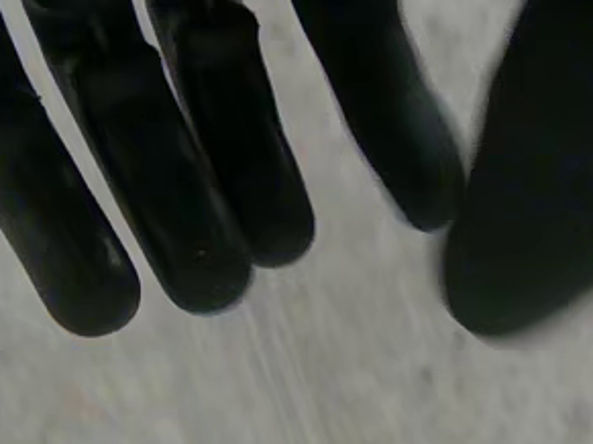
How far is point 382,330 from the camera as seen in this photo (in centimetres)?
57.9

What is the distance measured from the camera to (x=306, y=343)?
0.560 metres

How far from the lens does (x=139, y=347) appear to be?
0.524m

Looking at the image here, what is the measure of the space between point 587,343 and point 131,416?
0.363 m

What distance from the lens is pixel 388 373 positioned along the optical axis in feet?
1.884

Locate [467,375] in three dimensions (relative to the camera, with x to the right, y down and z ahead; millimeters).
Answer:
(129, 116, 593)

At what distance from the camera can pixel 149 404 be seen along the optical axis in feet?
1.702

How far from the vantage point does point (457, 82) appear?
0.639 metres

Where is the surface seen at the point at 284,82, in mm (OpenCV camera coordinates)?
(-9, -99, 595)

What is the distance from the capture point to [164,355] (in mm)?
528

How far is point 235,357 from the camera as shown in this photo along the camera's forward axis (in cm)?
54.2

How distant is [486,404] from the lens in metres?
0.593

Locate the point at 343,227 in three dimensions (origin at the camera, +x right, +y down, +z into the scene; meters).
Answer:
(0.034, 0.005, 0.586)
